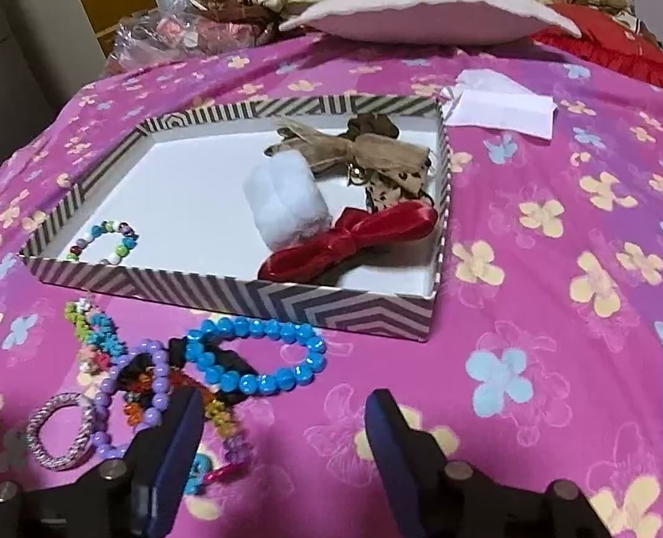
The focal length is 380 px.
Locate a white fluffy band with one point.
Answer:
(289, 207)

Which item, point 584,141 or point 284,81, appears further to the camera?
point 284,81

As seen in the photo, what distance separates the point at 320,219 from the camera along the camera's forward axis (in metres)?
0.220

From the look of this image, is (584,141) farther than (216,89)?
No

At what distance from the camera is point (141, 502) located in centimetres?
6.1

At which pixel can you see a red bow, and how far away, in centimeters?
(346, 245), 21.3 centimeters

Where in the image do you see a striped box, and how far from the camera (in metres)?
(235,302), 0.204 metres

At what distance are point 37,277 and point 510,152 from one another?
433mm

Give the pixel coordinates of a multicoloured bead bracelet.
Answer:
[105,239]

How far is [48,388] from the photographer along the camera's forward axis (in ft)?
0.643

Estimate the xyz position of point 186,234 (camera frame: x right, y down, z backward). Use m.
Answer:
(-0.111, -0.028, -0.278)

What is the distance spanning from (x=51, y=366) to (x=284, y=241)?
0.188m

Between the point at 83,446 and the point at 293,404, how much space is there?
0.121 m

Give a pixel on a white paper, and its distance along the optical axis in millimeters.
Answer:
[503, 107], 331 millimeters

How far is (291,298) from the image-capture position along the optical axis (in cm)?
18.8

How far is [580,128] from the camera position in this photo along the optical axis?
33.1 centimetres

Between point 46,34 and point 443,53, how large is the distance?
1.672m

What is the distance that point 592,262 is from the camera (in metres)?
0.196

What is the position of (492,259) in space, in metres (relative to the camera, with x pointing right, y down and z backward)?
(0.101, -0.007, -0.223)

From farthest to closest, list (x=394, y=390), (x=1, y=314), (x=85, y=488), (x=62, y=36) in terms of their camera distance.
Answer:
(x=62, y=36) → (x=1, y=314) → (x=394, y=390) → (x=85, y=488)

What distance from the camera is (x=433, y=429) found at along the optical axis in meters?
0.160

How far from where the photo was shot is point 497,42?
0.479 meters

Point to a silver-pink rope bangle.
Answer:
[61, 432]
